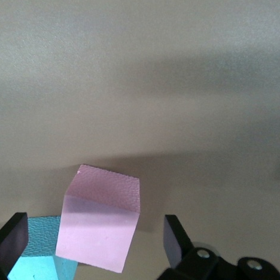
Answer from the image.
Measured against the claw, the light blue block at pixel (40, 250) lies left.
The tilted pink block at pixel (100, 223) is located 1.9 centimeters from the end effector's fingertips.
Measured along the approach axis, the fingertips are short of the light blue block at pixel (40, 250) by 4.0 centimeters.
